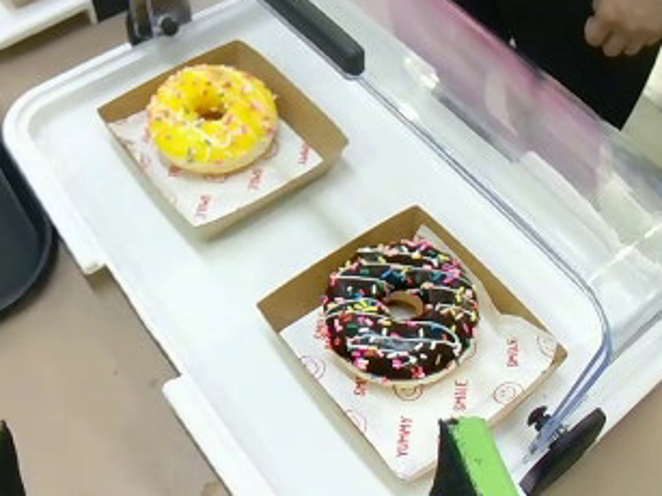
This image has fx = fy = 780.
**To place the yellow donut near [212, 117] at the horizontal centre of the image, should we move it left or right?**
right

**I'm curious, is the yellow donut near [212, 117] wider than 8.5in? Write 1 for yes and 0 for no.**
0

